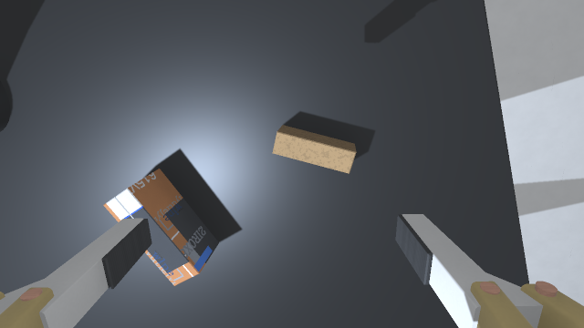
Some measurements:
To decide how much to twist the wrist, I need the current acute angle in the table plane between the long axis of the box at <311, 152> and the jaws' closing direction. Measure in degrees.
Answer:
14
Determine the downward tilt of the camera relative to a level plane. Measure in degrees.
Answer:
69
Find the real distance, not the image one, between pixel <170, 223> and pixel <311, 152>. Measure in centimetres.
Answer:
16
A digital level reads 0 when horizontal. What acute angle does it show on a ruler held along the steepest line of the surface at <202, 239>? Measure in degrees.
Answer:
90
